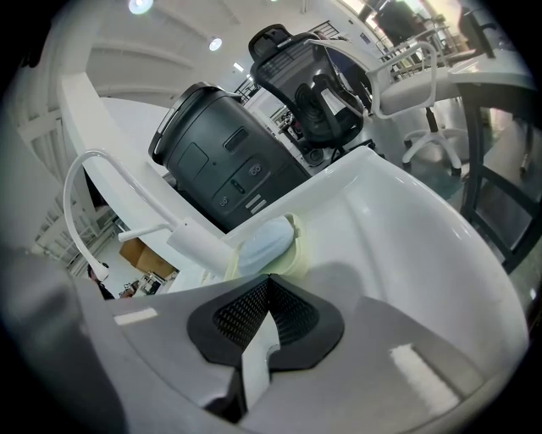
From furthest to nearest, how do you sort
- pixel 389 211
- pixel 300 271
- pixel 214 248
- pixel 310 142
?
1. pixel 310 142
2. pixel 214 248
3. pixel 300 271
4. pixel 389 211

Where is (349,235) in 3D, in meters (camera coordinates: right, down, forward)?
(0.062, 0.017, 0.092)

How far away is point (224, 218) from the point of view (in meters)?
0.665

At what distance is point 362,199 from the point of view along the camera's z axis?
10.0 centimetres

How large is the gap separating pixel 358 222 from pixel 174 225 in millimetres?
214

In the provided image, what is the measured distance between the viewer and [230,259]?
0.183 meters

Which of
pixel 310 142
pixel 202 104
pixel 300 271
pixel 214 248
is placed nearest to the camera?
pixel 300 271

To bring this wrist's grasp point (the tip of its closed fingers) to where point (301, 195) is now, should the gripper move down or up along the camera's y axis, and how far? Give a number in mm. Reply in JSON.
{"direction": "up", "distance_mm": 77}

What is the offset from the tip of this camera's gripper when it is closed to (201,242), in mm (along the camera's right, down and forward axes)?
(-92, -13, 59)

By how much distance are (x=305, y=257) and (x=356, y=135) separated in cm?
93.6

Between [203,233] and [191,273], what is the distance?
290 millimetres

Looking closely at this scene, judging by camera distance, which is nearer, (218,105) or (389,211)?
(389,211)

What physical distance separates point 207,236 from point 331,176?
18.6 cm

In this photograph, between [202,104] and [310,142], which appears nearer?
[202,104]

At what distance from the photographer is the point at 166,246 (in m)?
0.464

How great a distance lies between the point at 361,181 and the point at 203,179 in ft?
2.085

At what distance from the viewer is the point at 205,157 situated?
20.57 inches

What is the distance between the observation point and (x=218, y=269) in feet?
0.587

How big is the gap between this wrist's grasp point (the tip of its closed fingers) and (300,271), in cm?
3.3

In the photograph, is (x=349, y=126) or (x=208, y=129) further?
(x=349, y=126)

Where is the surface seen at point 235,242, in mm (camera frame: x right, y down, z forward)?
(-66, 51, 224)

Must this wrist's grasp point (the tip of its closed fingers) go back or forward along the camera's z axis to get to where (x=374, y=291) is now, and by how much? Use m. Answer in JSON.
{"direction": "back", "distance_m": 0.052}

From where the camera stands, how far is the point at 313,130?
68.3 cm

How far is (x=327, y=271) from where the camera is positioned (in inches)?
3.46

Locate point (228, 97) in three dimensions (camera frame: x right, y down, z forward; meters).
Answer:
(-0.201, -0.537, 0.457)

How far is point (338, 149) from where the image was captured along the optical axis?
913 mm

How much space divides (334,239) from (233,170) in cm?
55.3
